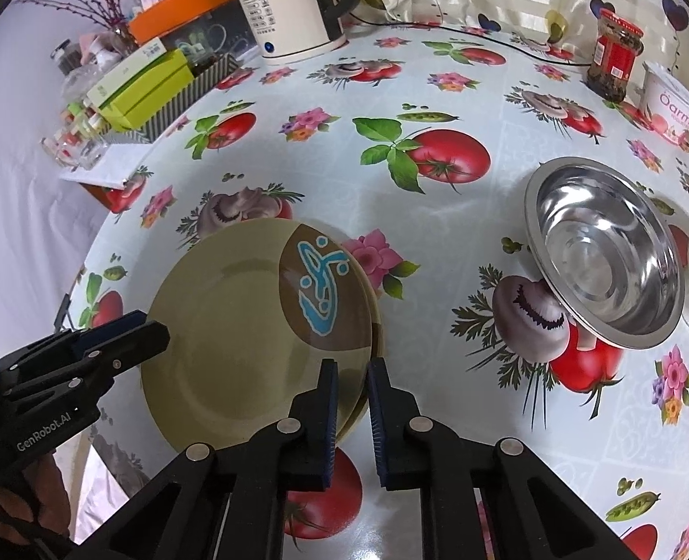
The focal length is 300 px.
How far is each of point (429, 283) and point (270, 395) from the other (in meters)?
0.106

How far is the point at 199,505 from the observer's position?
4.5 cm

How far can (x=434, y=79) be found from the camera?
0.867ft

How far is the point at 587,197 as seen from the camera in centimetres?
13.9

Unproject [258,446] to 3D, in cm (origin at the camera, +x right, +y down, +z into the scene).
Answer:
(-2.2, 4.3, 6.6)

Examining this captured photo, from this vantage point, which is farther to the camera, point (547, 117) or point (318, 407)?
point (547, 117)

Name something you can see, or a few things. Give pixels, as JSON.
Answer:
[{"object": "steel bowl", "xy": [608, 262]}, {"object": "red-lidded jar", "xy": [615, 56]}, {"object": "yogurt tub", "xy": [670, 99]}]

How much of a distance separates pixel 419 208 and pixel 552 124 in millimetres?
186

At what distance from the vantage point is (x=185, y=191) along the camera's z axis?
26.2 cm

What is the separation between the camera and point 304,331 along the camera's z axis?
0.139 meters

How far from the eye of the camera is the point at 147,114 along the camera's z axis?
0.353m

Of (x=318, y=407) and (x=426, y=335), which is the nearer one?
(x=318, y=407)

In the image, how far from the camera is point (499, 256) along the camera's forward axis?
0.164 meters

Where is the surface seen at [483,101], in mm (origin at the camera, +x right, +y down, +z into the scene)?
(138, -180, 233)

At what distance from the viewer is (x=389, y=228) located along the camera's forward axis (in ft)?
0.617

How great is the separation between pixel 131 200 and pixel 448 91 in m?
0.389

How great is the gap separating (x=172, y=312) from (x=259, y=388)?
7.1 centimetres

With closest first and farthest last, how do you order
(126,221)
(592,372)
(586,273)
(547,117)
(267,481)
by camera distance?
(267,481) → (592,372) → (586,273) → (547,117) → (126,221)
